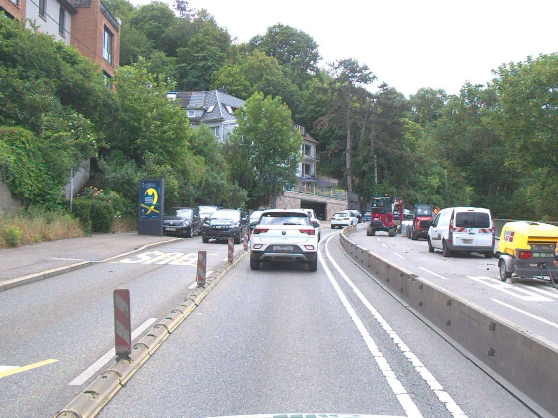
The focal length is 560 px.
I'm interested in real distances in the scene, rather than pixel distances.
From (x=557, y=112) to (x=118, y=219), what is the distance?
20.7 meters

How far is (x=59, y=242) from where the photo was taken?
783 inches

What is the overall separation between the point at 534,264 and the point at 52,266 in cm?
1101

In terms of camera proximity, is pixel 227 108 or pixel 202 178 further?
pixel 227 108

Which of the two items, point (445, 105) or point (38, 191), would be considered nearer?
point (38, 191)

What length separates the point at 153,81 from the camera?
110ft

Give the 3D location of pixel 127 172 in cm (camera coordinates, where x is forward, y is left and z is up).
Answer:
(2945, 789, 179)

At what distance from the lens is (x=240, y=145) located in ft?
204

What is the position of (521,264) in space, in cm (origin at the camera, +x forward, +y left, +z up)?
(1265, -549, -120)

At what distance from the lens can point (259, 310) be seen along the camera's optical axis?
8.69 meters

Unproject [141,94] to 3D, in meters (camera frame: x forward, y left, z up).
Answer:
(32.80, 7.97, 6.36)

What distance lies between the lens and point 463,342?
6.59 metres

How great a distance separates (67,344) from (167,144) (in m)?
27.1

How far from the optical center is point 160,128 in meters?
33.3

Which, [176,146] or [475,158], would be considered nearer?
[176,146]

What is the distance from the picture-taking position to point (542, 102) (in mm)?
22374

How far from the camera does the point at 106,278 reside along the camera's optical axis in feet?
39.9

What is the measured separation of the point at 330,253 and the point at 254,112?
125ft

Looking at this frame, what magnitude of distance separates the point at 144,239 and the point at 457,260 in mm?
12868

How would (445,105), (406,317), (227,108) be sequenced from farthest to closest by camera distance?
(227,108), (445,105), (406,317)

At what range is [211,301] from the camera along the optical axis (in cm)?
941

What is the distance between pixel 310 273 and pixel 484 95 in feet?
146

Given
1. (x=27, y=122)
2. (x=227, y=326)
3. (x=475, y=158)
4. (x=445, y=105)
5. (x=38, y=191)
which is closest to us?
(x=227, y=326)
